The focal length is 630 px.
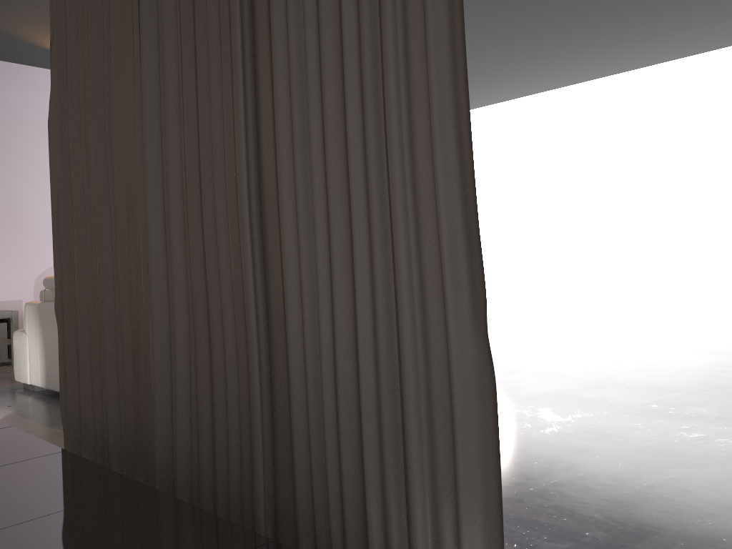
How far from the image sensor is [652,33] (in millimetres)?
6347

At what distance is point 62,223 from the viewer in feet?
7.60

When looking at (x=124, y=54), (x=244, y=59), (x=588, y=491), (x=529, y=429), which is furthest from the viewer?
(x=529, y=429)

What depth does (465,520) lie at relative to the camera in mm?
1087

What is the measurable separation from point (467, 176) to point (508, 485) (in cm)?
162

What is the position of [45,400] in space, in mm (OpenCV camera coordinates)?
(-2198, 1080, 4341)

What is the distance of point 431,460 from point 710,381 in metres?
3.45

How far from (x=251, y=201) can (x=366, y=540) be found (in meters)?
0.81

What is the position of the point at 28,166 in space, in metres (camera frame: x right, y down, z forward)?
(-3.39, -0.77, 6.36)

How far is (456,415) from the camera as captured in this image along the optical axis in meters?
1.09

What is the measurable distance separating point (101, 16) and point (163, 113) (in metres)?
0.55

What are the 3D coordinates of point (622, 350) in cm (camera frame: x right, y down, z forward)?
(215, 90, 531)

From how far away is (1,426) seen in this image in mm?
2316

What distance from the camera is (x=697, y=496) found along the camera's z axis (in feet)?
6.94

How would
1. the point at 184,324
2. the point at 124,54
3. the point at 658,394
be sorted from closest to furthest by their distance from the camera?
the point at 184,324
the point at 124,54
the point at 658,394

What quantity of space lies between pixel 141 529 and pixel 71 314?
1.21 m

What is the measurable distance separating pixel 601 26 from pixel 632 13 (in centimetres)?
34

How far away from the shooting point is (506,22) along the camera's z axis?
5867mm

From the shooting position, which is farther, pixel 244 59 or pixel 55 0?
pixel 55 0

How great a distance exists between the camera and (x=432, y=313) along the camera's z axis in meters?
1.16

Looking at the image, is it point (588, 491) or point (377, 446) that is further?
point (588, 491)

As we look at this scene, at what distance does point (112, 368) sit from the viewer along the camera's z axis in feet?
6.81

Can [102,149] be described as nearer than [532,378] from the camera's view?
Yes
